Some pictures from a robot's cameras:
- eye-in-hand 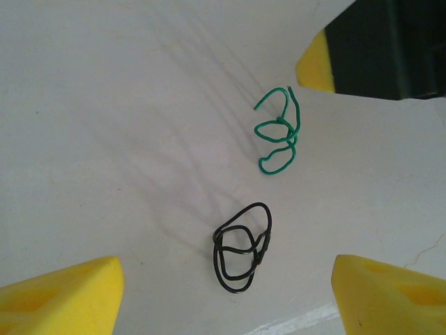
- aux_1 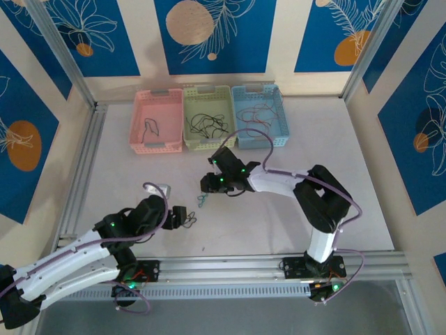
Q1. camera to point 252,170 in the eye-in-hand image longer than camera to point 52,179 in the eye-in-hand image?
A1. yep

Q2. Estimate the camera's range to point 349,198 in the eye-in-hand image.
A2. I'd estimate 240 mm.

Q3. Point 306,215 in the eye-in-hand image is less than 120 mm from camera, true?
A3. nope

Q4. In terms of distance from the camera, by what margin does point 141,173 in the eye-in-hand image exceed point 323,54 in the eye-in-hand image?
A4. It's 49 mm farther away.

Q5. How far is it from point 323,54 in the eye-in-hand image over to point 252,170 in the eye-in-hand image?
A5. Approximately 102 mm.

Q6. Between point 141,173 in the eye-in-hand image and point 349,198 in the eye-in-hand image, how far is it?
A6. Somewhere around 177 mm.

